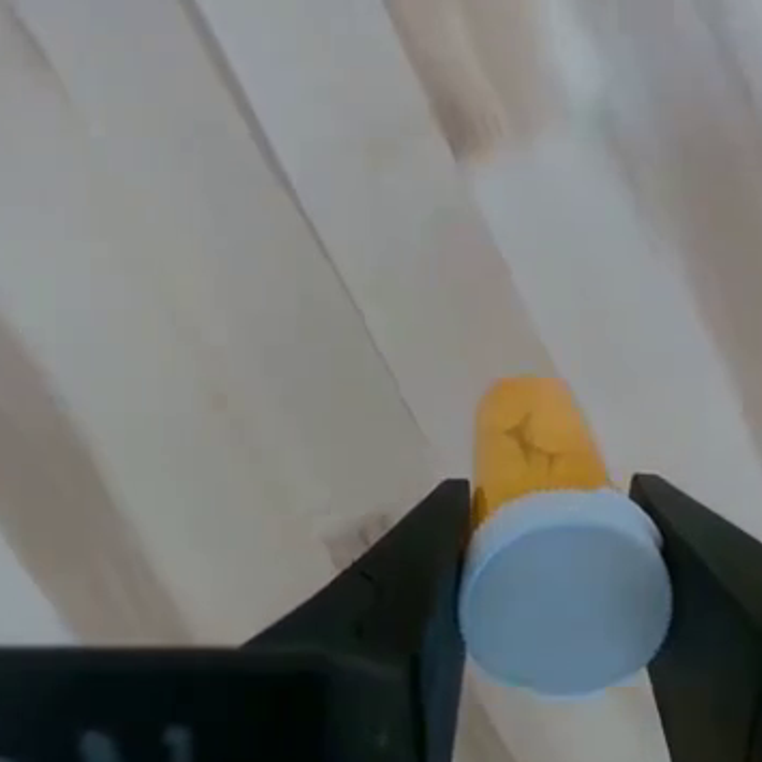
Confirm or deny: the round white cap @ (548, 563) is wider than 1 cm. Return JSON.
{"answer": true}

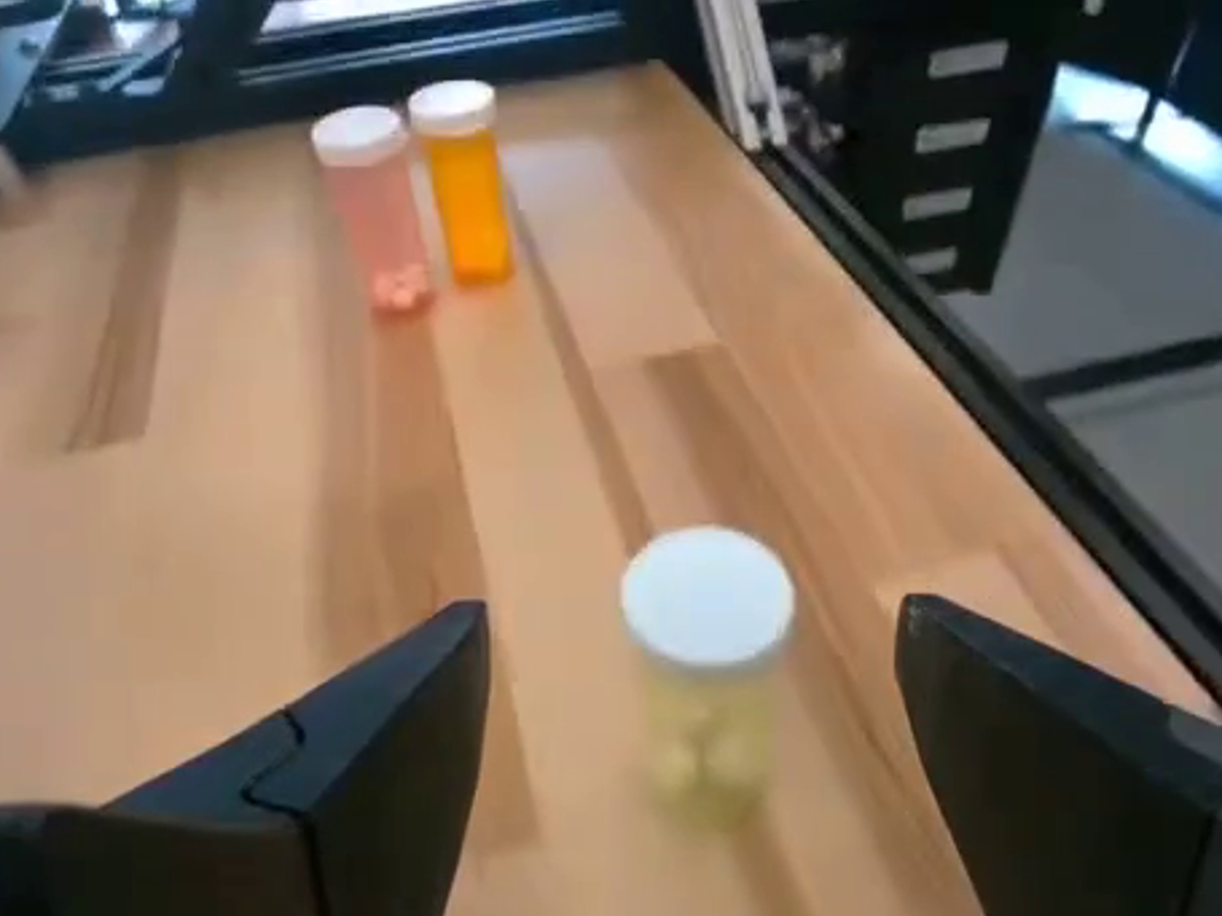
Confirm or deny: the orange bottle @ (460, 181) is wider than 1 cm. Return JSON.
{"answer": true}

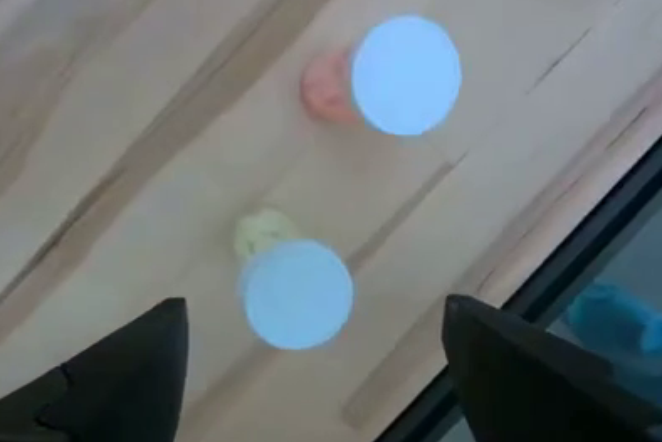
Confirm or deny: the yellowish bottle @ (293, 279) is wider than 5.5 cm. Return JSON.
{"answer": false}

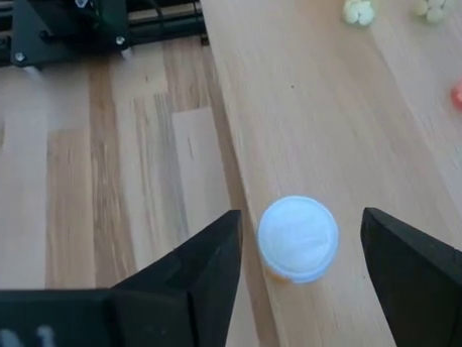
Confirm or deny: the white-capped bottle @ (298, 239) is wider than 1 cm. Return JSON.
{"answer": true}

